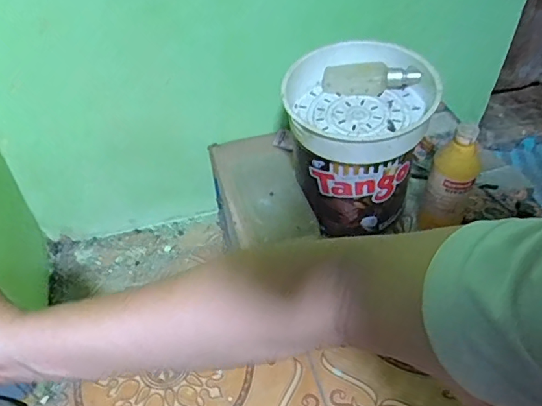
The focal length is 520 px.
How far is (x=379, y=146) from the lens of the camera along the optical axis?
51.4cm

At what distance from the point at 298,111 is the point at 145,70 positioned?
0.814 feet

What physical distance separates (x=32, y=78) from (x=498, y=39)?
83.7 cm

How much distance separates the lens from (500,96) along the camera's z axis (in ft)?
3.412

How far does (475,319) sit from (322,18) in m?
0.762

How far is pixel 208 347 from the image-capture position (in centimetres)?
37.1

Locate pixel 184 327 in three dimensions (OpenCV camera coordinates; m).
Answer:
(-0.061, 0.088, 0.366)

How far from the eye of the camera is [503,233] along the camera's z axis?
0.294 metres

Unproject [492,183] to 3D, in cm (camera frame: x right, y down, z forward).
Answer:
(29.9, -2.7, 69.5)

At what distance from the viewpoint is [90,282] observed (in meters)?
0.821

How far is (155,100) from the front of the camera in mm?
756

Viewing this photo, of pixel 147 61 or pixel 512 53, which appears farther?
pixel 512 53

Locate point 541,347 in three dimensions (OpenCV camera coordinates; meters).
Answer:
(0.128, 0.069, 0.243)

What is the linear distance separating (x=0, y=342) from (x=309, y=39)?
790mm

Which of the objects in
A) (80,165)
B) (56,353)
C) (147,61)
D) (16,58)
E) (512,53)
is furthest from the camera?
(512,53)

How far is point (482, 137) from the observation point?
969mm

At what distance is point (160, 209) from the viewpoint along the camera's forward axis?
35.31 inches

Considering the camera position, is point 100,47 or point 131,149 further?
point 131,149

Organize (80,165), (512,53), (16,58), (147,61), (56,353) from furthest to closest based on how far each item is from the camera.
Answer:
1. (512,53)
2. (80,165)
3. (147,61)
4. (16,58)
5. (56,353)

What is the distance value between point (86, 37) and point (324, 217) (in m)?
0.381

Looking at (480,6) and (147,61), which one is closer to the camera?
(147,61)

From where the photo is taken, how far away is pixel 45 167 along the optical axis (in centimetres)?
76.6

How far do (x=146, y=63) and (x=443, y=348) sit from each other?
1.879 ft
